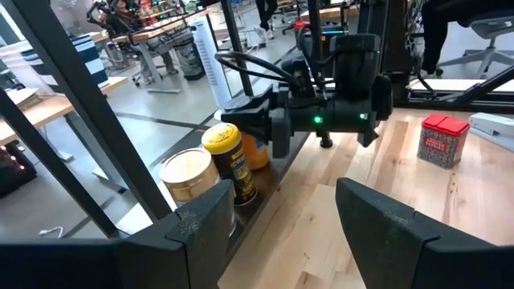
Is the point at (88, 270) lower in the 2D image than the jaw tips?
yes
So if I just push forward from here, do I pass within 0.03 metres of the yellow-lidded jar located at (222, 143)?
no
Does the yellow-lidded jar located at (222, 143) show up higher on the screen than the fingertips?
yes
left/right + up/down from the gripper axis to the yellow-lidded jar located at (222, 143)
left: 5.5 centimetres / down: 4.8 centimetres
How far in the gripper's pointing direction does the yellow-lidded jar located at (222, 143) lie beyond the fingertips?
20.0 centimetres
